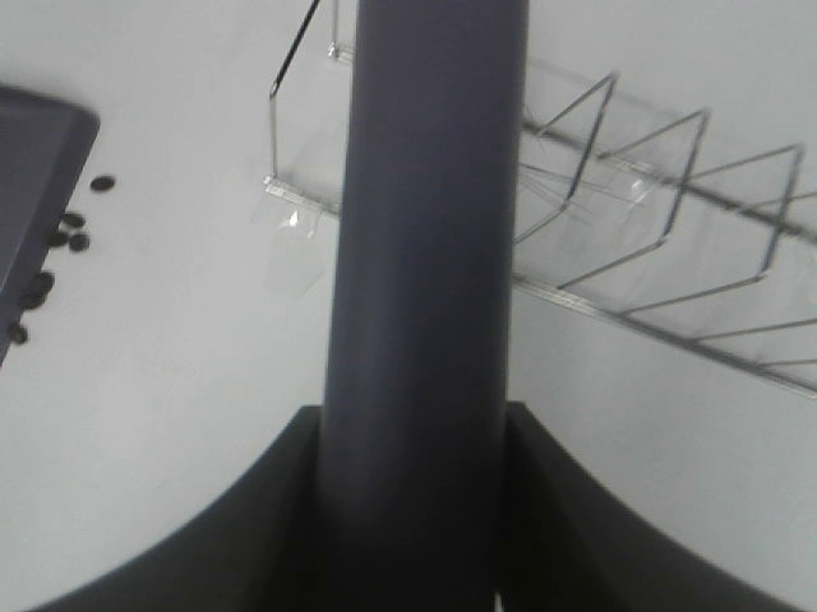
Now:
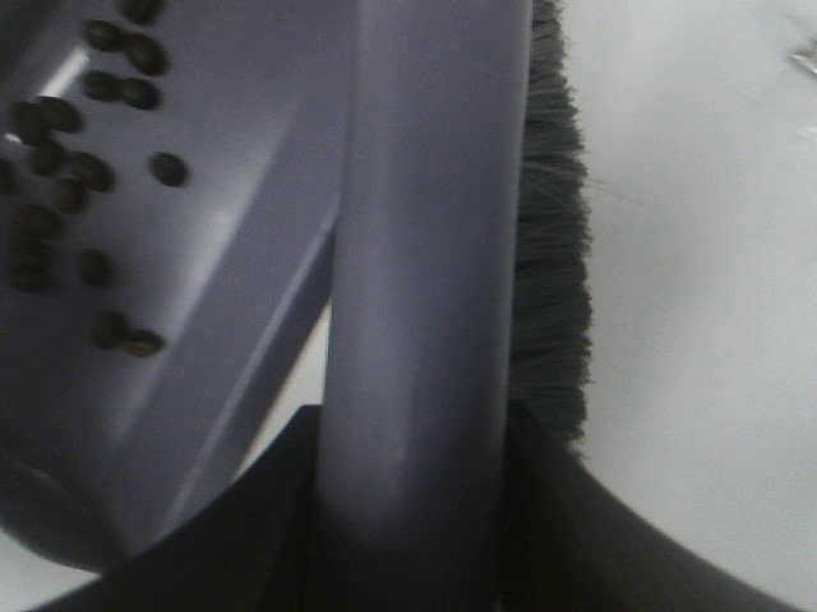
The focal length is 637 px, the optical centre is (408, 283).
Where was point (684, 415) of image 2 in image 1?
[240, 429]
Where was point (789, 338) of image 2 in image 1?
[294, 370]
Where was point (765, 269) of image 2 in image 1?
[273, 334]
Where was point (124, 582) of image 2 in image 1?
on the gripper
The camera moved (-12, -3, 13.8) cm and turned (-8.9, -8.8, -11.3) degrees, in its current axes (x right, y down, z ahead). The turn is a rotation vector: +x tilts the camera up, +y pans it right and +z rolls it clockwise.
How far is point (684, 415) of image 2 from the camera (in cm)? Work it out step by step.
Match in image 1: (240, 429)
Lens distortion: small
With the camera's turn undone = (240, 429) rotated by (8.9, 8.8, 11.3) degrees = (329, 301)
Disparity in x = 329 - 684 = -355 px
Pixels from centre = 329 - 408 = -79 px
Depth = (focal length * move right - pixels from centre * move ahead) / disparity = (637 * (-12) - (-79) * 13.8) / (-355) = (-7644 - (-1090.2)) / (-355) = -6553.8 / (-355) = 18.5 cm
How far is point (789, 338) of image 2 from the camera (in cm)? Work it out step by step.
Match in image 1: (294, 370)
Lens distortion: small
With the camera's turn undone = (294, 370) rotated by (8.9, 8.8, 11.3) degrees = (388, 256)
Disparity in x = 388 - 789 = -401 px
Pixels from centre = 388 - 408 = -20 px
Depth = (focal length * move right - pixels from centre * move ahead) / disparity = (637 * (-12) - (-20) * 13.8) / (-401) = (-7644 - (-276)) / (-401) = -7368 / (-401) = 18.4 cm
